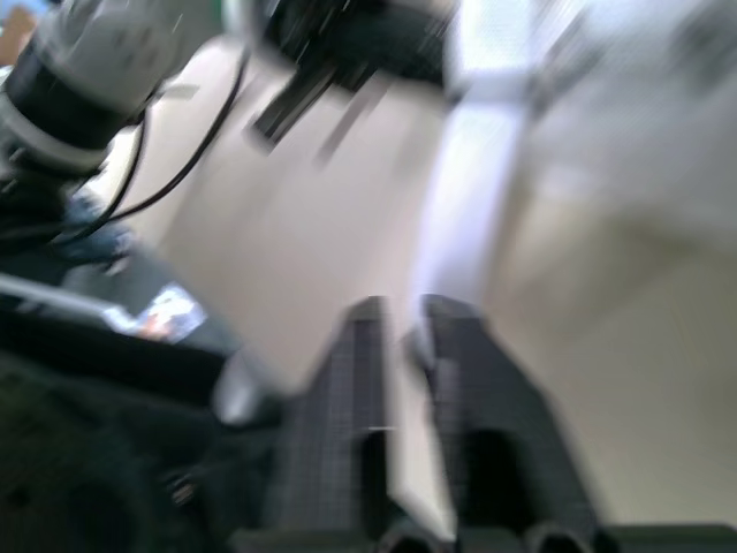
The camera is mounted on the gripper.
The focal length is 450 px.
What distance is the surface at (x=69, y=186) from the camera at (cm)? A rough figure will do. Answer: About 26 centimetres from the camera.
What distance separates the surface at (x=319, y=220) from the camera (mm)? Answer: About 265 millimetres from the camera.
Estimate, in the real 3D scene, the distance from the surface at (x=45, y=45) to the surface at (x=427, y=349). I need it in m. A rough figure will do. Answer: They're about 0.24 metres apart.
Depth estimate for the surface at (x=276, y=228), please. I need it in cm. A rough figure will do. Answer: 29 centimetres from the camera.
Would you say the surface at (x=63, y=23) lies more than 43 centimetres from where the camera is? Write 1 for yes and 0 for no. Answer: 0
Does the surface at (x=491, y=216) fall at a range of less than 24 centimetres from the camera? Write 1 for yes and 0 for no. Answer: 1
